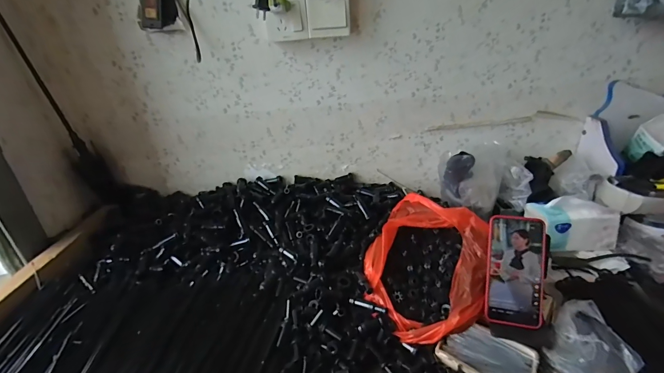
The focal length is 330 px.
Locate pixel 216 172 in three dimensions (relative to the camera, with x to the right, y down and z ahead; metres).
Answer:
(-0.303, -0.036, 0.868)

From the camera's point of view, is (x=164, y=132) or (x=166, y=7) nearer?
(x=166, y=7)

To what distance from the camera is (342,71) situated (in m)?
0.75

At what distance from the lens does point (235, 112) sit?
0.80m

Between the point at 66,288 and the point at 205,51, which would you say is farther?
the point at 205,51

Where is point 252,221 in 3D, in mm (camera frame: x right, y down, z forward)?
(-184, 80, 765)

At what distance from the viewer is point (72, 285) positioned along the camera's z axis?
0.59 m

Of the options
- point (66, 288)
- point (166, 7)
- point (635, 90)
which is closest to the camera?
point (66, 288)

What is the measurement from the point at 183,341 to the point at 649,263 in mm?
857

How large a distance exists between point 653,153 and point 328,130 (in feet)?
2.35

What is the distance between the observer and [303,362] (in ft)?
1.65

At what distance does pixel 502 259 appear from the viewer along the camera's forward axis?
1.679 ft

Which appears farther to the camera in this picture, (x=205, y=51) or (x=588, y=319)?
(x=205, y=51)

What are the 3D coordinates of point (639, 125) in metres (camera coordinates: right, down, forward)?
(0.726, -0.145, 0.774)

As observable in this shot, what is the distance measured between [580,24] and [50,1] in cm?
111.4

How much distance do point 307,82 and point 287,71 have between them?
4.9 cm

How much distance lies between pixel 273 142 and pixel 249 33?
252mm

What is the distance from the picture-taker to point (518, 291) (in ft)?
1.65

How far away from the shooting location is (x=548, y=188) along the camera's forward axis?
727 millimetres

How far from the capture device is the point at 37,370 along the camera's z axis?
468mm

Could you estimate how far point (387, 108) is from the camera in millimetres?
786

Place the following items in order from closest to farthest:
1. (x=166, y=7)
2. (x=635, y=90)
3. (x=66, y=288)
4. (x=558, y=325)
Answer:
(x=558, y=325) → (x=66, y=288) → (x=166, y=7) → (x=635, y=90)

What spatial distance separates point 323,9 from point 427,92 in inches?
11.67
